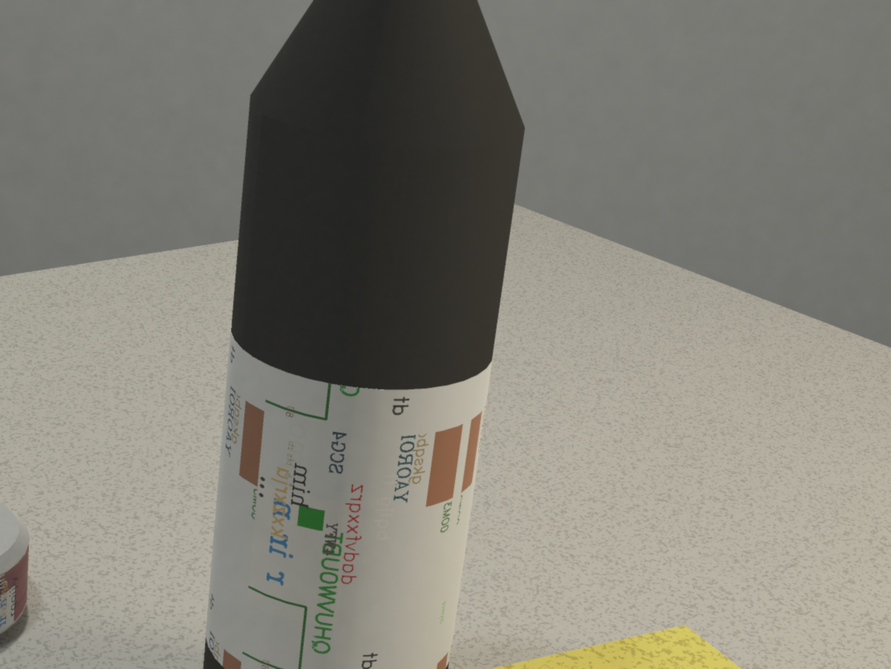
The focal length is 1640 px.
Operator: What's the camera-distance offset of the point at 850,311 beyond the point at 53,514? Round it.
Robot: about 248 cm
Operator: What's the camera-distance offset of the point at 295,21 beyond the point at 292,482? Round it.
Robot: about 246 cm
Operator: For this image, determine the depth of the point at 500,254. Round it.
Robot: about 52 cm
Operator: How far is the point at 497,198 from me, looking through this camera? Round it.
Robot: about 51 cm
Operator: what depth is the point at 351,490 at
Round it.
Robot: about 52 cm
